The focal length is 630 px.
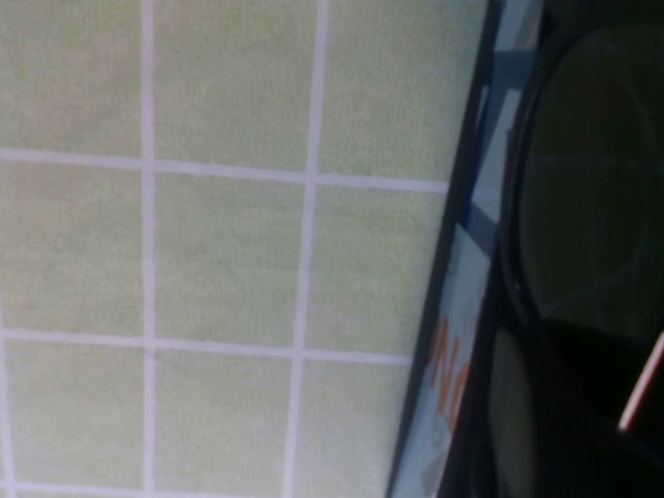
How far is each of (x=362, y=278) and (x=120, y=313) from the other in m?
0.064

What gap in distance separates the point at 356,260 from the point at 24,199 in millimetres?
84

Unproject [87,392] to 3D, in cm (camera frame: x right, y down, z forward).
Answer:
(-6.6, 3.5, 17.2)

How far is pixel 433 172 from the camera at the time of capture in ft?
0.511

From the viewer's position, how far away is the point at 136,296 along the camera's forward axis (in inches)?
6.45

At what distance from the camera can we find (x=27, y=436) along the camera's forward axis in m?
0.175

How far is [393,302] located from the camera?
165 mm

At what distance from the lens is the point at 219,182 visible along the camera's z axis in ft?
0.511

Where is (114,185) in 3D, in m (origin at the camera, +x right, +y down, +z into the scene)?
(-0.053, -0.019, 0.156)

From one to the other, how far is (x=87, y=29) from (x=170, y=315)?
0.235ft

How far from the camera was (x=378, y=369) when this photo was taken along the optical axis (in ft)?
0.561

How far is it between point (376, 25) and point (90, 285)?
0.096m

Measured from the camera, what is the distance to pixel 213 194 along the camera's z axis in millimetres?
157

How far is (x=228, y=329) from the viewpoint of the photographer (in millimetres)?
167
